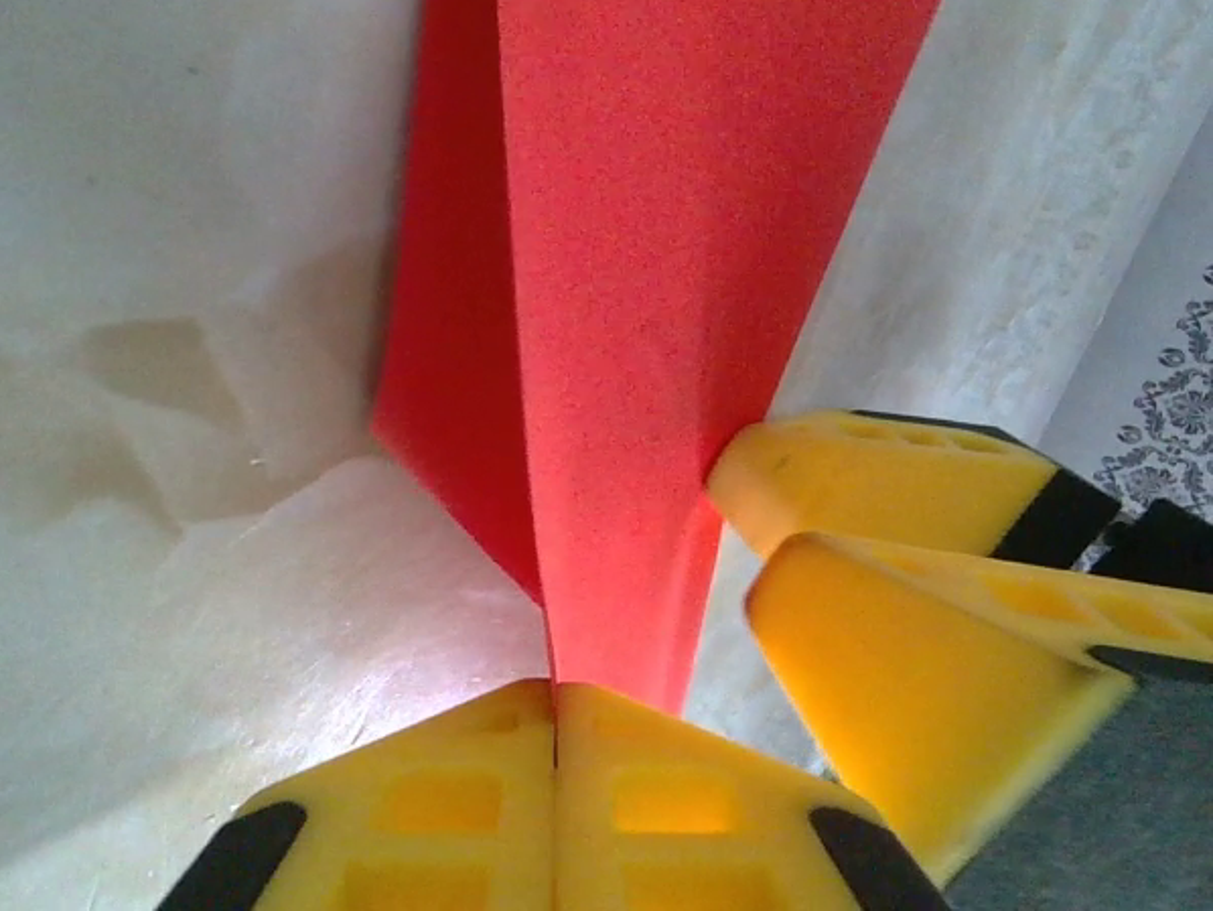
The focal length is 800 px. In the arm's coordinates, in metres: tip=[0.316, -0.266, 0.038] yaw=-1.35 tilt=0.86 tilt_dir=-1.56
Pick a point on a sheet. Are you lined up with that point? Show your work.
Sheet: at (664, 244)
Spot straight below the gripper: (427, 622)
Error right in the picture ≈ 0.042 m
Error up in the picture ≈ 0.042 m
Picture right, in the arm's axes = (cos(yaw), sin(yaw)) = (cos(-1.35), sin(-1.35)) = (0.219, -0.976)
Picture up, in the arm's axes = (-sin(yaw), cos(yaw)) = (0.976, 0.219)
Move = error right · picture right + error up · picture up = 0.042 · (0.219, -0.976) + 0.042 · (0.976, 0.219) = (0.050, -0.032) m
Target = tip + move = (0.316, -0.266) + (0.050, -0.032) = (0.366, -0.298) m
Length of the move = √(0.050² + (-0.032)²) = 0.059 m
Lined up (within 0.02 m)? 0.059 ≥ 0.02, so no
